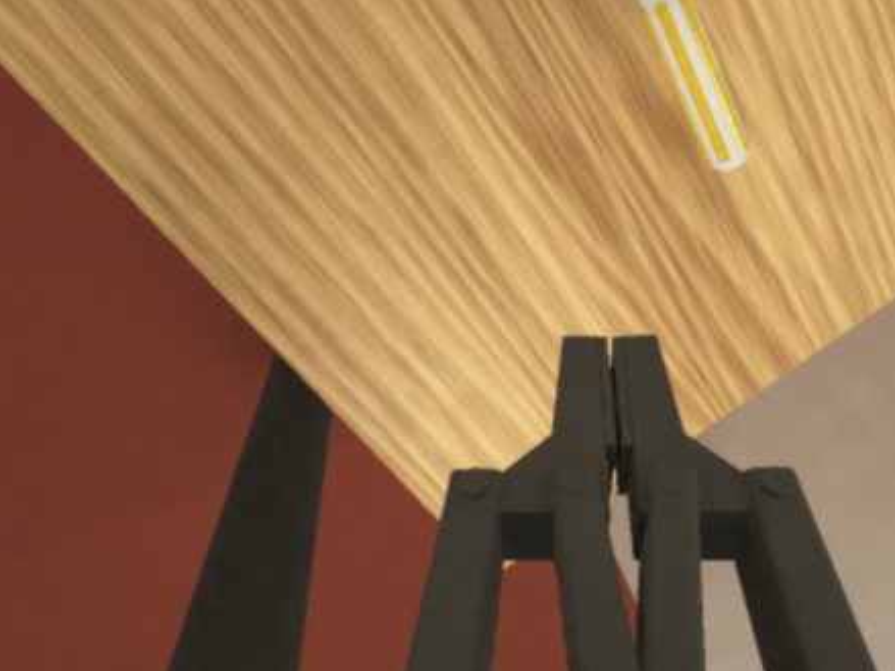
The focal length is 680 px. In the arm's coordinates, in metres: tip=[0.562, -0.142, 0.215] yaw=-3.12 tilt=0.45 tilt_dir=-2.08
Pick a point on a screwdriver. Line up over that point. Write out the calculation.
Screwdriver: pixel (669, 11)
Spot straight below the gripper: (500, 212)
Error right in the image ≈ 0.055 m
Error up in the image ≈ 0.067 m
Image right, in the arm's axes = (cos(yaw), sin(yaw)) = (cos(-3.12), sin(-3.12)) = (-1.000, -0.022)
Image up, in the arm's axes = (-sin(yaw), cos(yaw)) = (0.022, -1.000)
Move = error right × image right + error up × image up = 0.055 × (-1.000, -0.022) + 0.067 × (0.022, -1.000) = (-0.054, -0.068) m
Goal = tip + move = (0.562, -0.142) + (-0.054, -0.068) = (0.508, -0.210) m
Distance to move = √((-0.054)² + (-0.068)²) = 0.087 m
Lined up before the move (within 0.02 m)? 0.087 ≥ 0.02, so no
